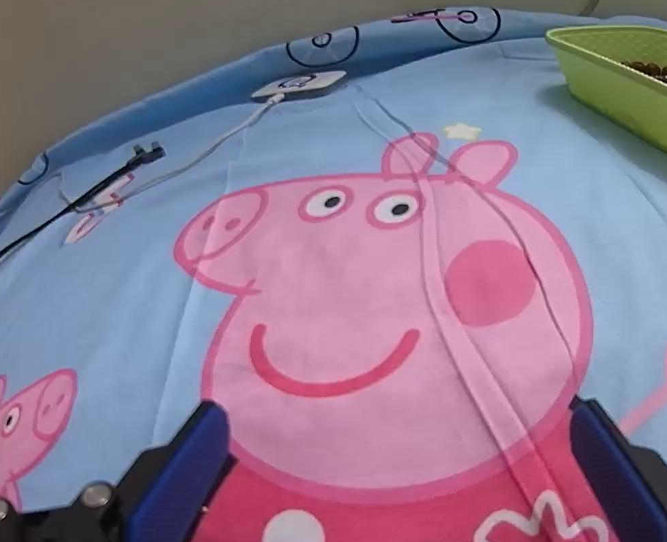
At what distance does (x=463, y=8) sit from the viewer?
1.217 feet

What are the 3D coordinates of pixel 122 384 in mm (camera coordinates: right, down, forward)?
(-111, 55, 191)

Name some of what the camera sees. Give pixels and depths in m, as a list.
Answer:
- cartoon-pig blanket (630, 286): 0.149 m

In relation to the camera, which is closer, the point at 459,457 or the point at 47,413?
the point at 459,457

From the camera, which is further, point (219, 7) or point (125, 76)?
point (125, 76)

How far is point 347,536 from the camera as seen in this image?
11.8cm

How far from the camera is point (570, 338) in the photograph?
5.62 inches

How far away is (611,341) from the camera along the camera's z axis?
0.135 metres

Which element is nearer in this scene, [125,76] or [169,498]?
[169,498]

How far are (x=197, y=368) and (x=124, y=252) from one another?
14.2 cm

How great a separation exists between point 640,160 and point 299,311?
22.4 centimetres

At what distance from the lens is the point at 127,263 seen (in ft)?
0.873

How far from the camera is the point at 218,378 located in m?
0.178

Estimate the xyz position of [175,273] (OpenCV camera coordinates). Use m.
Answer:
(-0.096, 0.001, 0.242)

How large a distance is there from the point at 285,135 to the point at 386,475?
0.275 m

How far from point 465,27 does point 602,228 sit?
300 mm

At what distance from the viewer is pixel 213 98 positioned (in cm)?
43.1

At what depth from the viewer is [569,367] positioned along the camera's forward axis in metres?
0.135
